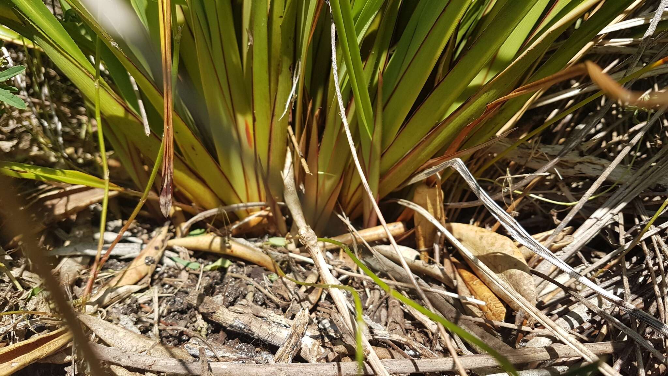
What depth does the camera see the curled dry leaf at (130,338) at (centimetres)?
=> Roughly 32.3 cm.
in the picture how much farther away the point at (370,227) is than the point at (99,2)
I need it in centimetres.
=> Roughly 9.4 cm.
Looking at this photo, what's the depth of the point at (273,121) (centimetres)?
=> Roughly 33.9 cm.
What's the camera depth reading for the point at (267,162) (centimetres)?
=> Roughly 36.5 cm.
